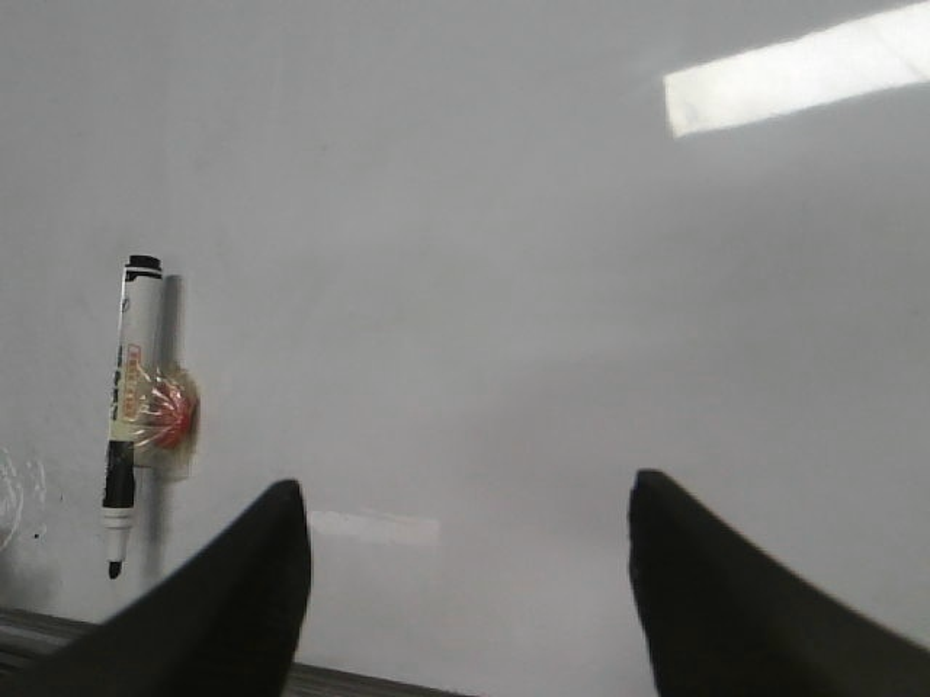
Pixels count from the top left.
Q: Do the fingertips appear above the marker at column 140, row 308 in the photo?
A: No
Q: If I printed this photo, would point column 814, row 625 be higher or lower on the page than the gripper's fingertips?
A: Lower
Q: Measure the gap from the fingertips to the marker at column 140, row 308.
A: Approx. 26.2 cm
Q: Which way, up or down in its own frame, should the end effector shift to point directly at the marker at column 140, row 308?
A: Down
